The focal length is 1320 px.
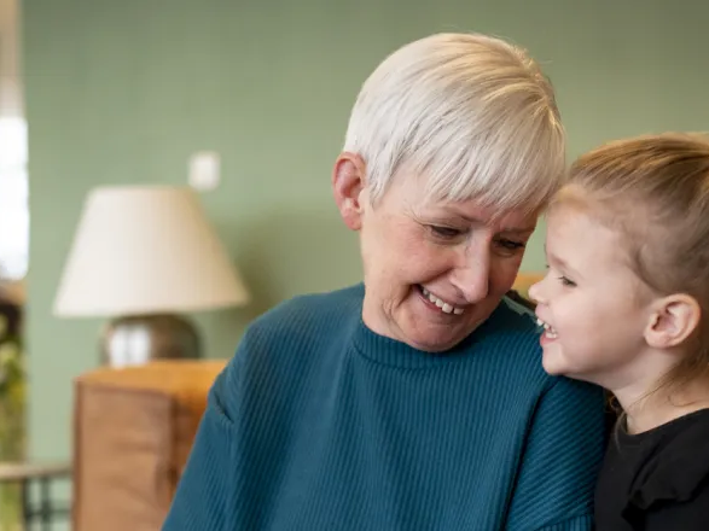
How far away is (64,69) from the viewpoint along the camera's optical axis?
4.75 meters

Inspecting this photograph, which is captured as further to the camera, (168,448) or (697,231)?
(168,448)

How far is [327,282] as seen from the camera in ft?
13.0

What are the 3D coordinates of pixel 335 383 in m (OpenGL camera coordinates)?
(-0.02, -0.12, -1.31)

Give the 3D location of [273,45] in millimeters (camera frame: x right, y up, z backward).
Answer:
(-254, 691, -4119)

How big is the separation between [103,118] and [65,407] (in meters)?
1.07

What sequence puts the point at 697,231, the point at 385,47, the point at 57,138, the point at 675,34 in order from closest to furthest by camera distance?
the point at 697,231
the point at 675,34
the point at 385,47
the point at 57,138

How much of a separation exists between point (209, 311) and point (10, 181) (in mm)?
6093

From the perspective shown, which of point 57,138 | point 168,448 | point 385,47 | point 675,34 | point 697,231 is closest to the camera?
point 697,231

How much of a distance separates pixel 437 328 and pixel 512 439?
13cm

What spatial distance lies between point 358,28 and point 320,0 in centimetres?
19

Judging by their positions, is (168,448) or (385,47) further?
(385,47)

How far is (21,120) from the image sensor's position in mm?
10037

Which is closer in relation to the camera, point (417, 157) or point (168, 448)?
point (417, 157)

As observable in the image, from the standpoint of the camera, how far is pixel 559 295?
124cm

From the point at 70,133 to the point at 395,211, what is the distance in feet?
12.0

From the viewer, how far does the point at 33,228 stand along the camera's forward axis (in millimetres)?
4910

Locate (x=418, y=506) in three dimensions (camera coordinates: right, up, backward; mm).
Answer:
(59, -222, -1210)

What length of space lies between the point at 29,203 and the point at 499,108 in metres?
3.95

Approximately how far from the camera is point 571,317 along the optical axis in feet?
3.94

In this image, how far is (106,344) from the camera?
3872mm

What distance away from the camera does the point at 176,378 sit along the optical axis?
2.53 m

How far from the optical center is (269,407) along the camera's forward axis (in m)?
1.33
